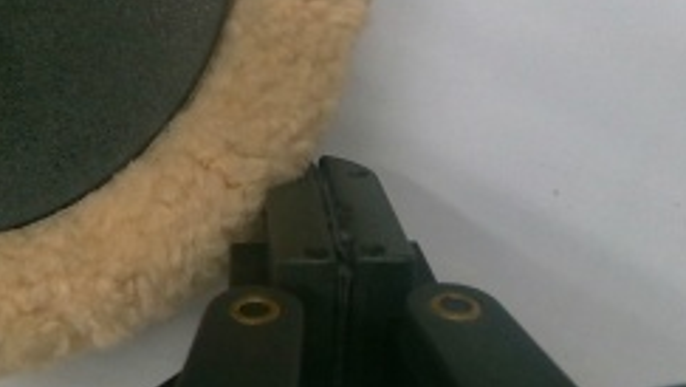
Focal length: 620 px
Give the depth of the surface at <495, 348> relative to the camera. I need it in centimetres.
~6.6 cm
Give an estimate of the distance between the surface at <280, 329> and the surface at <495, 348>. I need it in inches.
~0.9 in
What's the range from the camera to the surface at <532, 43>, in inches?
~5.7 in
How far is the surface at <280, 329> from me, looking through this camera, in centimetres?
~6.8 cm
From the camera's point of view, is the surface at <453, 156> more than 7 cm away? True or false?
true
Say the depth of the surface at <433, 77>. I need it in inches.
~5.5 in
